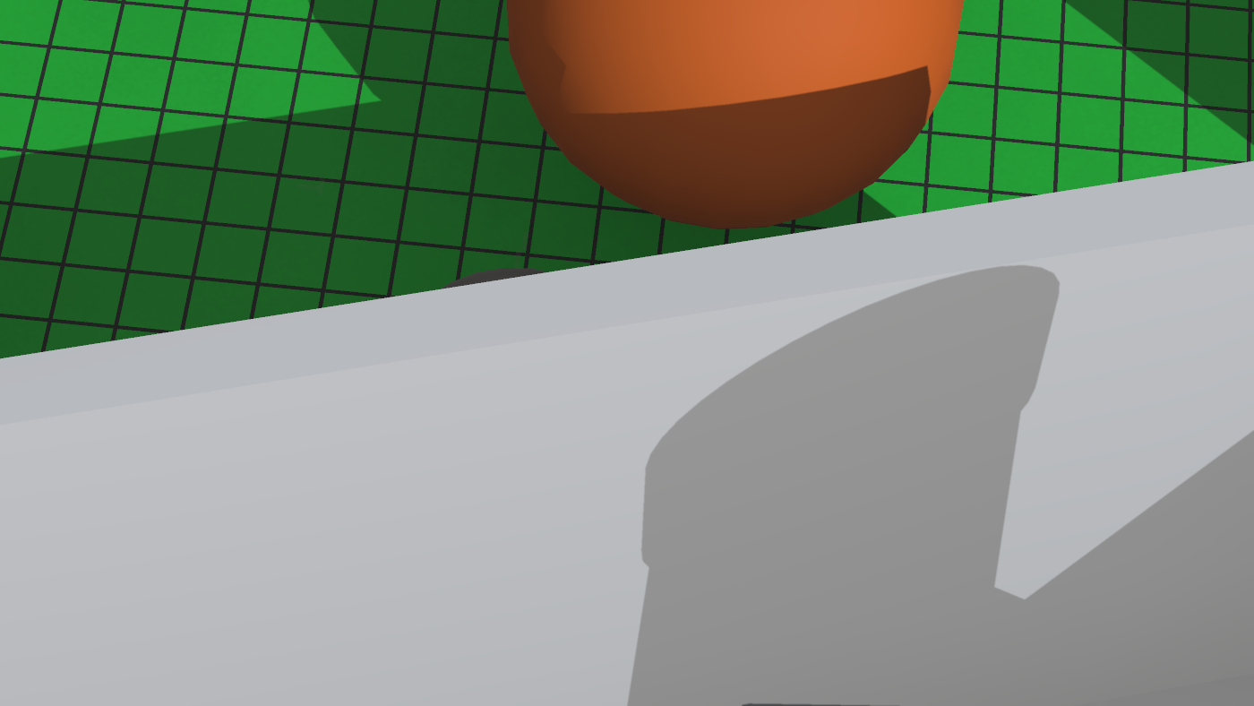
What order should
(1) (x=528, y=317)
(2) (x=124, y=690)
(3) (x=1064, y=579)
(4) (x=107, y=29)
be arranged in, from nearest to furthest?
(1) (x=528, y=317) → (2) (x=124, y=690) → (3) (x=1064, y=579) → (4) (x=107, y=29)

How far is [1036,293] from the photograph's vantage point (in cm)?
33.8

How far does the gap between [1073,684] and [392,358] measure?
139 millimetres

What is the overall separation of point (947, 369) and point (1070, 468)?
33 mm

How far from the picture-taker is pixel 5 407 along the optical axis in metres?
0.321

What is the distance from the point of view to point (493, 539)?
0.361 m

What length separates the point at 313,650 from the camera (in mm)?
376

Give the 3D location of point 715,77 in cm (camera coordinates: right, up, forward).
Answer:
(1.2, 3.7, 43.2)

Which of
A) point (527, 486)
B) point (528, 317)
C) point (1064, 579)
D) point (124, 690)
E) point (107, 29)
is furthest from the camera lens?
point (107, 29)

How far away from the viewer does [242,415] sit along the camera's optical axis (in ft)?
1.075

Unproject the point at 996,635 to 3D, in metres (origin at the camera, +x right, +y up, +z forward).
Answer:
(0.047, -0.036, 0.411)

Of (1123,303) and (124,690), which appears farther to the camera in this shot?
(124,690)

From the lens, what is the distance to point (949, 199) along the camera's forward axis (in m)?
0.480

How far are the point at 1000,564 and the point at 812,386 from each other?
5.8cm

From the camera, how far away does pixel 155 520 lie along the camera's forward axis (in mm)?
342

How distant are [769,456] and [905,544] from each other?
0.033m

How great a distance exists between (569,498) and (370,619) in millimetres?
31

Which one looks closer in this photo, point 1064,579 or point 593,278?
point 593,278

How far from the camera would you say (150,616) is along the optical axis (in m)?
0.361

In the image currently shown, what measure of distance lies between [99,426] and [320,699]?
7.4 centimetres

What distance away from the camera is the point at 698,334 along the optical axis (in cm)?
33.2

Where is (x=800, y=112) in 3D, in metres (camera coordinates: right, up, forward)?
(0.023, 0.032, 0.435)

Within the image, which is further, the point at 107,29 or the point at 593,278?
the point at 107,29
